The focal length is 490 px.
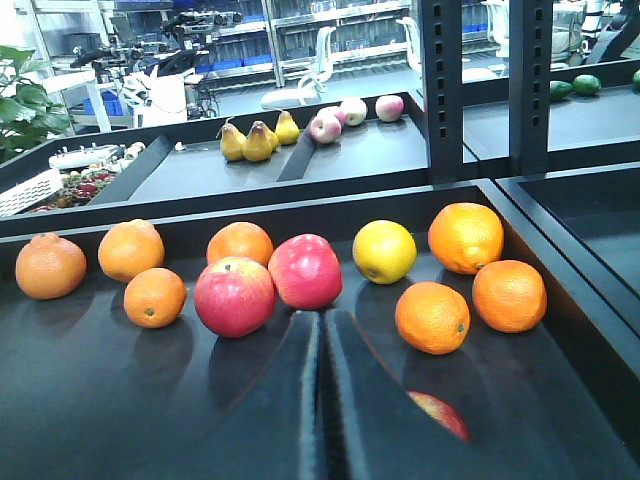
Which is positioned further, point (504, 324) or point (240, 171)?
point (240, 171)

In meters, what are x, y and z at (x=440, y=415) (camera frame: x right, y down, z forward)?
(0.090, 0.142, 0.380)

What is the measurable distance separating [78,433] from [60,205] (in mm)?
761

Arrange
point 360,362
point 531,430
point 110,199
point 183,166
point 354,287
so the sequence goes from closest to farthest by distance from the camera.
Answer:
1. point 360,362
2. point 531,430
3. point 354,287
4. point 110,199
5. point 183,166

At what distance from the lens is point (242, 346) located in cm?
57.8

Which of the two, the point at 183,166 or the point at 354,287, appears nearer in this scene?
the point at 354,287

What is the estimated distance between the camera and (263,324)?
610 mm

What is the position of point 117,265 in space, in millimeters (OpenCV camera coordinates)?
(-299, 56, 737)

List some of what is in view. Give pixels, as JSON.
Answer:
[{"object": "dark red apple", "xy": [440, 412]}]

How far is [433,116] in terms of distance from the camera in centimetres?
75.3

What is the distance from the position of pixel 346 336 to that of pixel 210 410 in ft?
1.430

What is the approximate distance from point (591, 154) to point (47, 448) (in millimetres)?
865

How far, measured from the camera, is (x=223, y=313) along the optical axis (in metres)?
0.555

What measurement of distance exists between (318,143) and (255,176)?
249 millimetres

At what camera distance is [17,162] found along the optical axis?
137.1 cm

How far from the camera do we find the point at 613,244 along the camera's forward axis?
2.238 feet

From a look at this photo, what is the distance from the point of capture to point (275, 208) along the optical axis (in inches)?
32.02

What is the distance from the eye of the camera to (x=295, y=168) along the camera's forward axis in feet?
3.713
